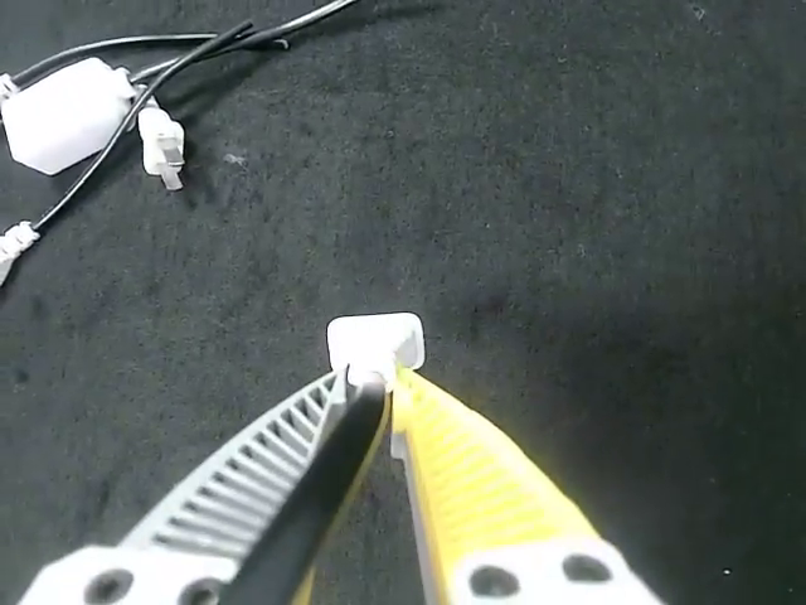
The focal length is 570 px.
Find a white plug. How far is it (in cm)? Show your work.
Position in the image: (160, 132)
Edges: (157, 105), (170, 189)
Size in pixels = √((170 − 157)² + (189 − 105)²) = 85 px
True size ≈ 3.4 cm
Distance from the camera = focal length × true size / size in pixels = 570 × 3.4 / 85 = 22.8 cm
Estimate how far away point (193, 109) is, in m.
0.245
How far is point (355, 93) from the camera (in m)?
0.232
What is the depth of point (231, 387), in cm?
22.0
